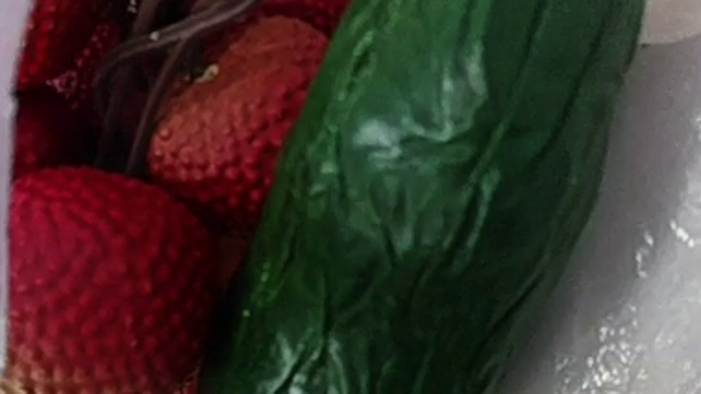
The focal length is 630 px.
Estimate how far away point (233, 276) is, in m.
0.09
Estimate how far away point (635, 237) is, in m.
0.07
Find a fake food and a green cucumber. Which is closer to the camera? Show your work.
Fake food: at (237, 148), depth ≈ 8.6 cm
Green cucumber: at (422, 221), depth ≈ 5.8 cm
Compare the depths: 5.8 < 8.6
Answer: green cucumber
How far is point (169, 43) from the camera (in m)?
0.09
